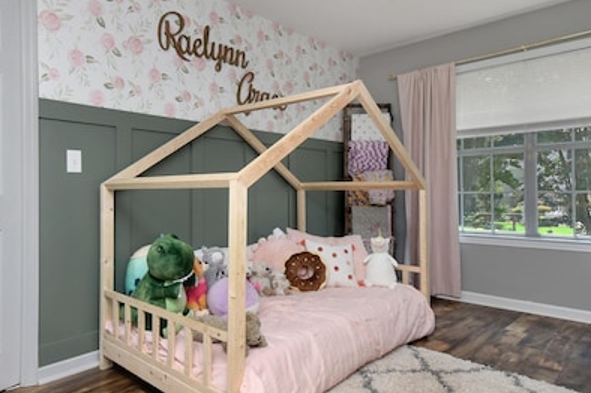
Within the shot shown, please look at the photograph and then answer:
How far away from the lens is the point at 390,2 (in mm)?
3292

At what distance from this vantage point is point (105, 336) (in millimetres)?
2213

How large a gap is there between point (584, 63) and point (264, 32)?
234cm

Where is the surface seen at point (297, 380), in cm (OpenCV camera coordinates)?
(0, 78, 186)

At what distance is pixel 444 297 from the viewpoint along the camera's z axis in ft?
13.4

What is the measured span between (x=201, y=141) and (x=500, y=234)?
8.70ft

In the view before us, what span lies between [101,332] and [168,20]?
193 cm

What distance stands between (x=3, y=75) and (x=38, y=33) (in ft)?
0.93

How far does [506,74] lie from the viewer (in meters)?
3.82

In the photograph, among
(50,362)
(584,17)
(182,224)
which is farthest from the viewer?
(584,17)

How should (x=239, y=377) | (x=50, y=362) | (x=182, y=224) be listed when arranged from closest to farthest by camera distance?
(x=239, y=377) → (x=50, y=362) → (x=182, y=224)

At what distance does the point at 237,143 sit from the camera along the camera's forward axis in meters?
3.20

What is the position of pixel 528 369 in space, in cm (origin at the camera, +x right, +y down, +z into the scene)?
(123, 94, 260)

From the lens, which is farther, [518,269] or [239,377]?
[518,269]

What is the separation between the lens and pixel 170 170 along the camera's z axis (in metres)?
2.67

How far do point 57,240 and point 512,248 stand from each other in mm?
3469

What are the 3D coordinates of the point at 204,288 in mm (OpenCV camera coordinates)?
(-501, 499, 2285)

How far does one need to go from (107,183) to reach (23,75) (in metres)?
0.67

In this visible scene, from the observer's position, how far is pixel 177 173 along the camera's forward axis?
2719 millimetres

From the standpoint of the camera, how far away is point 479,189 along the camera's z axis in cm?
409

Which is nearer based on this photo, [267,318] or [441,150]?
[267,318]

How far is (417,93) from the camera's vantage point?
4118 mm

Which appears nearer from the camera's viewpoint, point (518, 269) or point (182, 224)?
point (182, 224)
